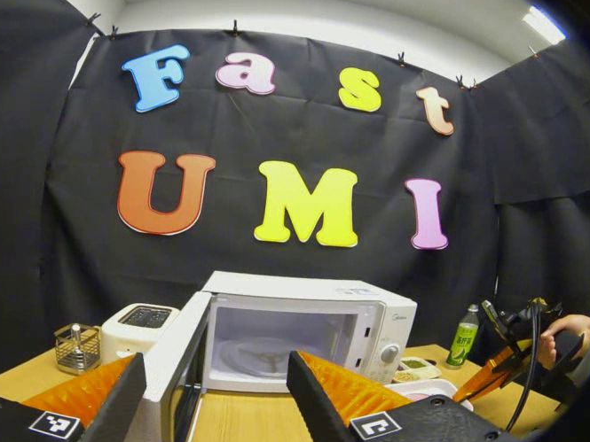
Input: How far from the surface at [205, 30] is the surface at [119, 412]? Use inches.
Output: 53.0 in.
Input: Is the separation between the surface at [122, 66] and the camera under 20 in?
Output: No.
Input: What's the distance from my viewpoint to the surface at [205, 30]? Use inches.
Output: 35.8 in.
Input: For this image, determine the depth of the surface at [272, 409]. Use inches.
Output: 15.8 in.
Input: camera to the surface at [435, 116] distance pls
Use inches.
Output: 42.0 in.
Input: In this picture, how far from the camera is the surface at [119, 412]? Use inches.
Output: 2.8 in.
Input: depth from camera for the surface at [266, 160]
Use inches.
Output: 35.3 in.
